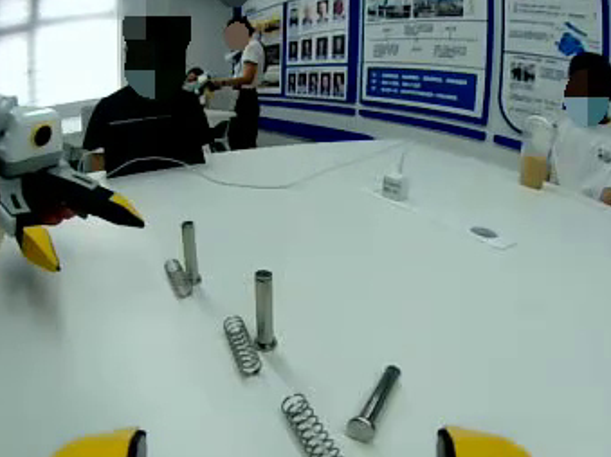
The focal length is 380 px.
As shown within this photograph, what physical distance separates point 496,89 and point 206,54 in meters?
3.545

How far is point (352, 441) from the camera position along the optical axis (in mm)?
183

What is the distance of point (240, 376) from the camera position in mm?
229

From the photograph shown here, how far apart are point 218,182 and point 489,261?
473 millimetres

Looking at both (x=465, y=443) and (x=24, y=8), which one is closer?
(x=465, y=443)

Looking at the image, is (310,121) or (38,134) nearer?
(38,134)

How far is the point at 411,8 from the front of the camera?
230.4cm

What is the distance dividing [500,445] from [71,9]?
483.7 cm

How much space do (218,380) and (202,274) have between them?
0.149 meters

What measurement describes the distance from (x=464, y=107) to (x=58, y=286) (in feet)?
7.989

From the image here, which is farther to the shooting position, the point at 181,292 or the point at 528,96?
the point at 528,96

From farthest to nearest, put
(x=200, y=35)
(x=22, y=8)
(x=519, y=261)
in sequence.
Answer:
(x=200, y=35), (x=22, y=8), (x=519, y=261)

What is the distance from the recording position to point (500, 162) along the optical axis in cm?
211.1

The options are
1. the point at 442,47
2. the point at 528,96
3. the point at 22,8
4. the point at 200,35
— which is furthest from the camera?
the point at 200,35

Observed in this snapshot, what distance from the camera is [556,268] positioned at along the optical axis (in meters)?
0.390

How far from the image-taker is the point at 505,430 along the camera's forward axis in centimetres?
18.3

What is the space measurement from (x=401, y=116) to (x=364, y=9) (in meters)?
0.950

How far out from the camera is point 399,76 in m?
2.596

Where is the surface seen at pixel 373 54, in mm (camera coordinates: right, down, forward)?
(538, -1364, 2726)

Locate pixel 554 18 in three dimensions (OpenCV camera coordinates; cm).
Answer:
(136.0, -117.5, 151.9)

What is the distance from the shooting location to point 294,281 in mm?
348

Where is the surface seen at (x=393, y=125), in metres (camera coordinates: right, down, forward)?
(0.667, -0.789, 2.758)

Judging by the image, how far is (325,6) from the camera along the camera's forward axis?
302.8cm
